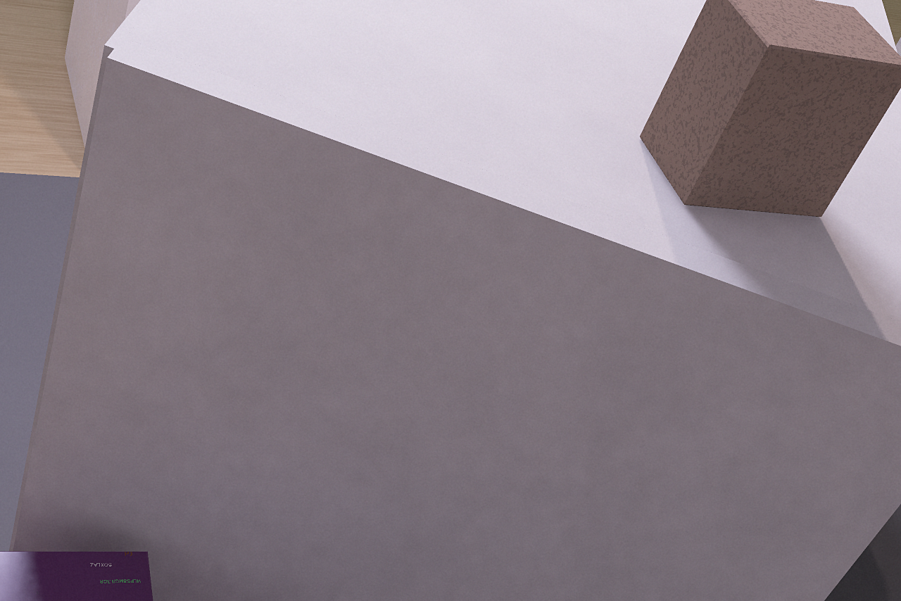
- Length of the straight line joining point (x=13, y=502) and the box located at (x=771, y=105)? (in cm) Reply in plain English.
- Straight-line distance, point (x=13, y=502) to the box located at (x=771, y=105): 42.5 cm.
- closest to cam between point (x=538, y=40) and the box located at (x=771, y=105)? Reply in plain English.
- Of the two, point (x=538, y=40) and the box located at (x=771, y=105), the one nearest the camera is the box located at (x=771, y=105).
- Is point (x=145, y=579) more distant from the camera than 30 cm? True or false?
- true
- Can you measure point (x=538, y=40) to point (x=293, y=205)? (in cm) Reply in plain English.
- Taking depth into account, point (x=538, y=40) and point (x=293, y=205) are 14.2 cm apart.
